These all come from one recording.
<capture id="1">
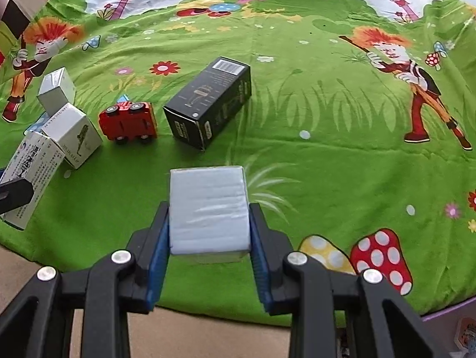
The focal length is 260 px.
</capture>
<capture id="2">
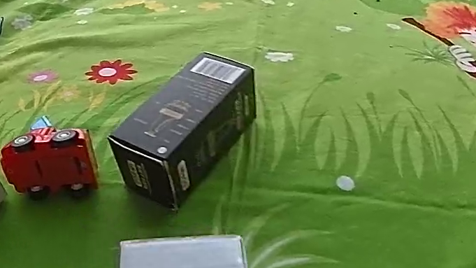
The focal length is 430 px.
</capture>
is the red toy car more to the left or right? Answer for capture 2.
left
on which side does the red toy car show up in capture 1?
left
